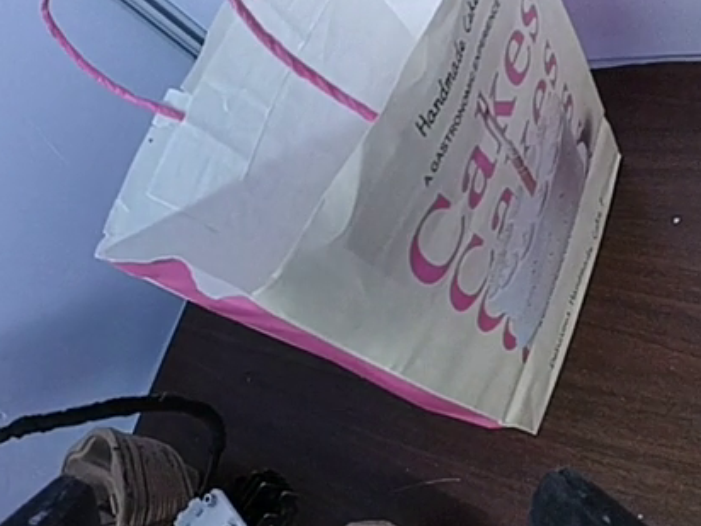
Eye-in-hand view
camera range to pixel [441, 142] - 191 mm.
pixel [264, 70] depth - 266 mm.
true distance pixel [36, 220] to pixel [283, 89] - 425 mm.
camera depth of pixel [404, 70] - 166 mm.
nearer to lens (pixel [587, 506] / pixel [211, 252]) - Pixel [587, 506].
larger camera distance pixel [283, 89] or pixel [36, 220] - Pixel [36, 220].
